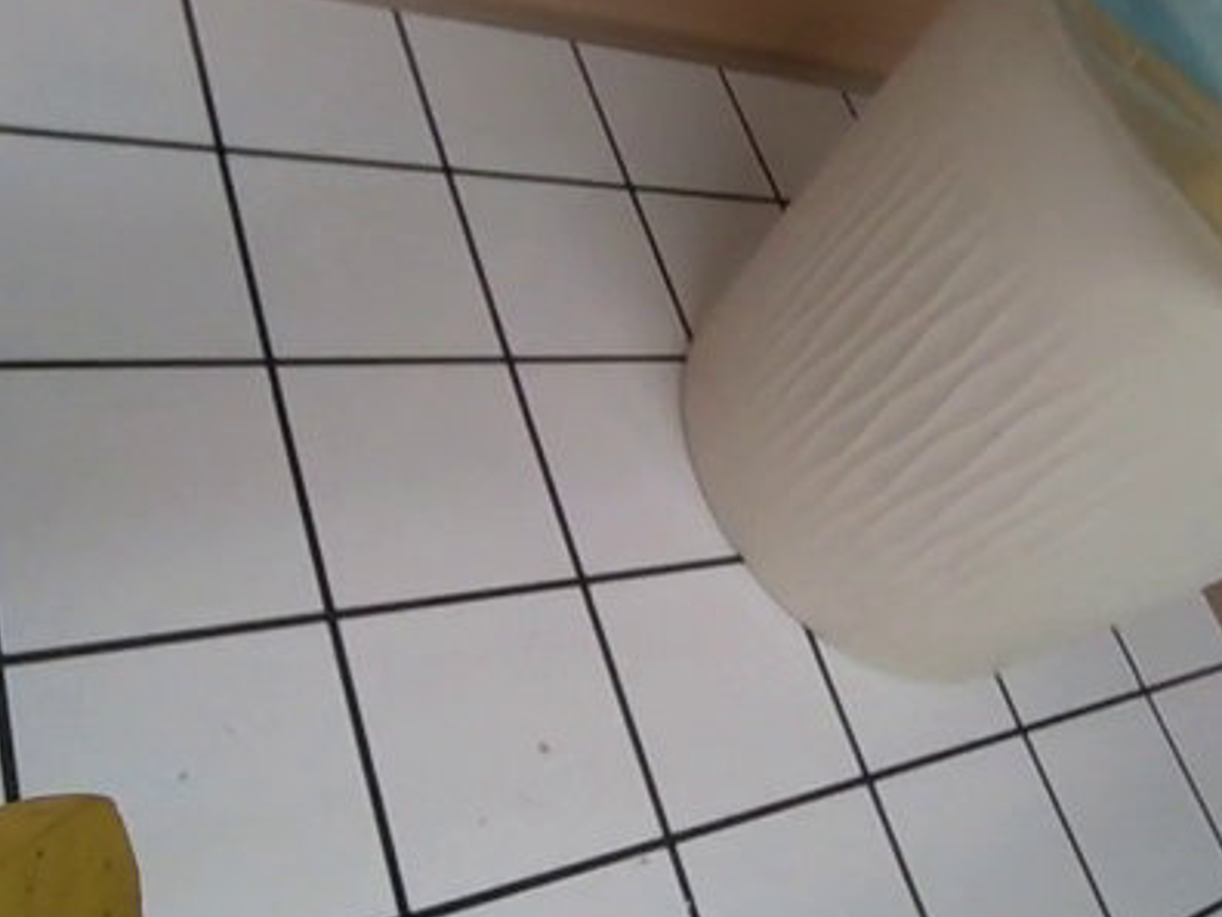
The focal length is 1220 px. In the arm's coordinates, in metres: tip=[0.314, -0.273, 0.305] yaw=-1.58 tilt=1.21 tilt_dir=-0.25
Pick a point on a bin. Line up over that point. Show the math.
Bin: at (998, 378)
Spot straight below the gripper: below the image
Gap right in the image ≈ 0.197 m
Gap up in the image ≈ 0.230 m
Image right, in the arm's axes = (cos(yaw), sin(yaw)) = (cos(-1.58), sin(-1.58)) = (-0.009, -1.000)
Image up, in the arm's axes = (-sin(yaw), cos(yaw)) = (1.000, -0.009)
Move = gap right × image right + gap up × image up = 0.197 × (-0.009, -1.000) + 0.230 × (1.000, -0.009) = (0.228, -0.199) m
New position = tip + move = (0.314, -0.273) + (0.228, -0.199) = (0.542, -0.472) m
Length of the move = √(0.228² + (-0.199)²) = 0.303 m
Lined up to begin with (within 0.02 m)? 0.303 ≥ 0.02, so no
